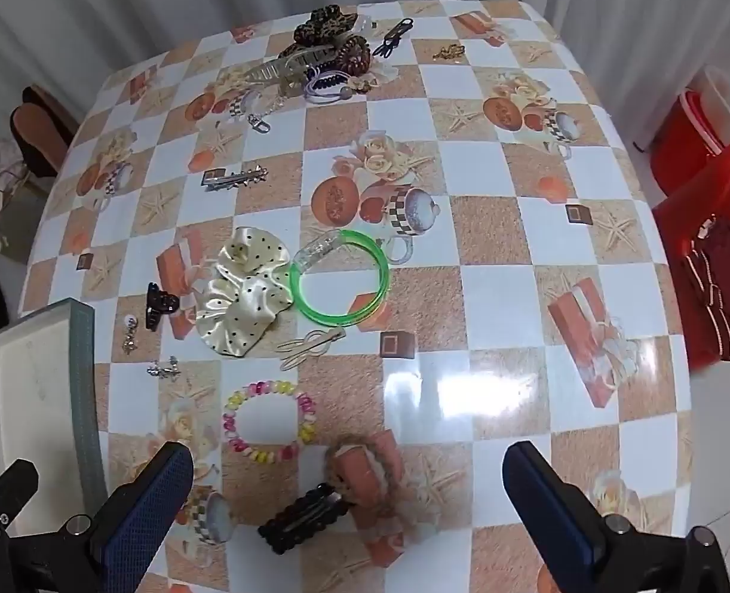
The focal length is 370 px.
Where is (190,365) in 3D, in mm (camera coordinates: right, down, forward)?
(-144, 55, 276)

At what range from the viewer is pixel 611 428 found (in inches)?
8.95

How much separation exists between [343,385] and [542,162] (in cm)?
27.4

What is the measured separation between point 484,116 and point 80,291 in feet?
1.52

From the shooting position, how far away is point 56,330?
29.5cm

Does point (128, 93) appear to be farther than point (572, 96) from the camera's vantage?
Yes

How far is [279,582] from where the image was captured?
213 millimetres

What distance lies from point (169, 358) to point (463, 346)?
24.0 cm

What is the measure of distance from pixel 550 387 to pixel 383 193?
0.21 metres

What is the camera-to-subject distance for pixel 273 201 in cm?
31.9

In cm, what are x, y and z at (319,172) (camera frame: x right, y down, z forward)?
(-4.1, -11.5, 32.4)

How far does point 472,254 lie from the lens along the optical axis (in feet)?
0.93

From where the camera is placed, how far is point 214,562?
0.22 m

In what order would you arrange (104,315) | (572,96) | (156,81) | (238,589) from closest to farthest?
(238,589), (104,315), (572,96), (156,81)

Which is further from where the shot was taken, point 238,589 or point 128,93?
point 128,93

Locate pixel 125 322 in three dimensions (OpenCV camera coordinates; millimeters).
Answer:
(-226, 19, 295)

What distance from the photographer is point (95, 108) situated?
16.87 inches

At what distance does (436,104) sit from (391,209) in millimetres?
145

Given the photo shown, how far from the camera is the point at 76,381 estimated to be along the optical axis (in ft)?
0.83

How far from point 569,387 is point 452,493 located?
11.9cm

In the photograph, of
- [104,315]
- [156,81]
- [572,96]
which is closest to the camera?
[104,315]

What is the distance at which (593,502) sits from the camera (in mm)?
210

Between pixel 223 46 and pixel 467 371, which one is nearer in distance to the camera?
pixel 467 371
